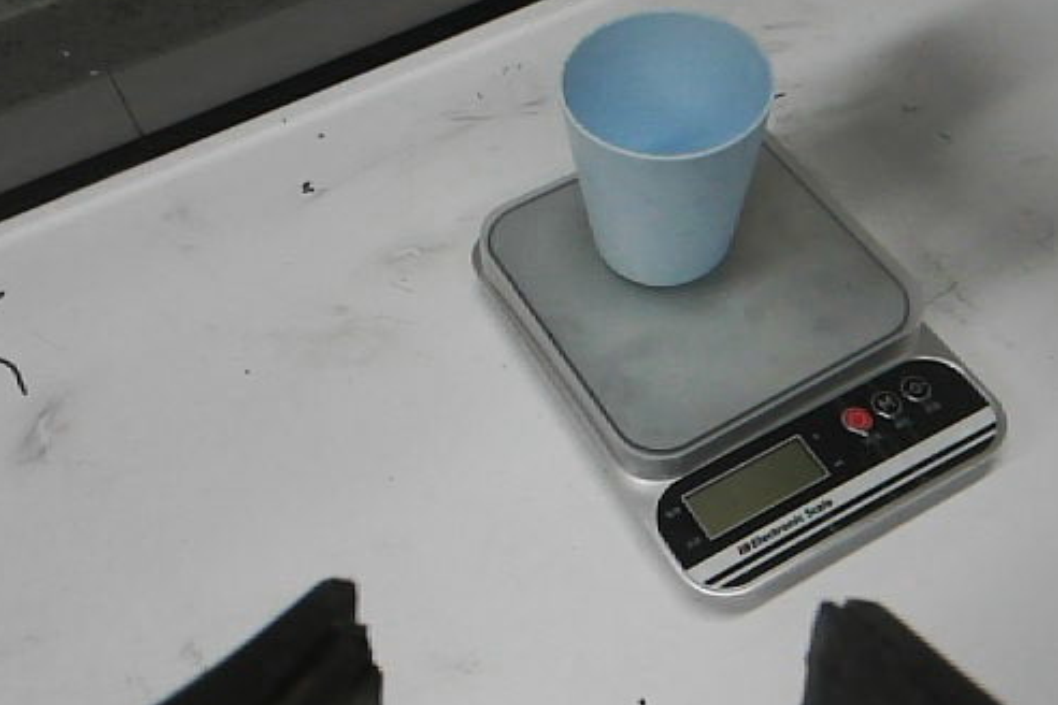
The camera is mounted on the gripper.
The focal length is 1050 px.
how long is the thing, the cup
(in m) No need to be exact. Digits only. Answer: 0.10
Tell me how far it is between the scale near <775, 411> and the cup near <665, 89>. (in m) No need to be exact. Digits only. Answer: 0.13
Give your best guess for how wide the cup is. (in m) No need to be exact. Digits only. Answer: 0.06
